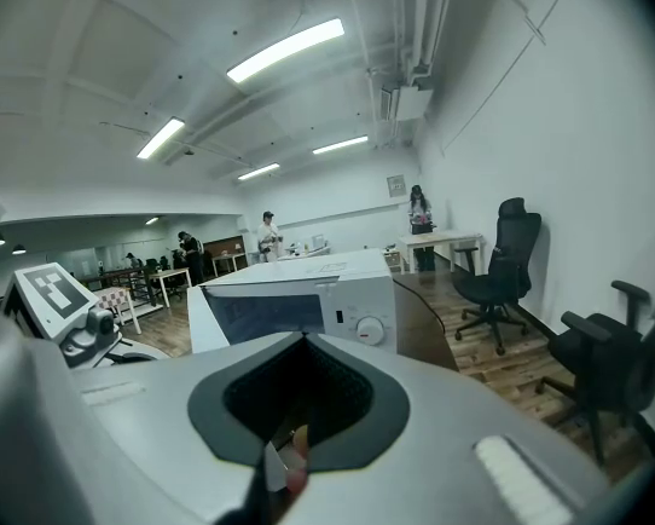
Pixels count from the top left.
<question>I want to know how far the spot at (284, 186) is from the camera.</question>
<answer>515.3 cm</answer>
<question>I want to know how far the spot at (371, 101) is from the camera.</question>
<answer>220.6 cm</answer>
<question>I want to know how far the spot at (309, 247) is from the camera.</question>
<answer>283.1 cm</answer>
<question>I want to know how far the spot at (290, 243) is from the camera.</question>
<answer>561.3 cm</answer>
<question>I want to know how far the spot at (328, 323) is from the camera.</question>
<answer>32.8 cm</answer>
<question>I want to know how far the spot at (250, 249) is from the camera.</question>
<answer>591.1 cm</answer>
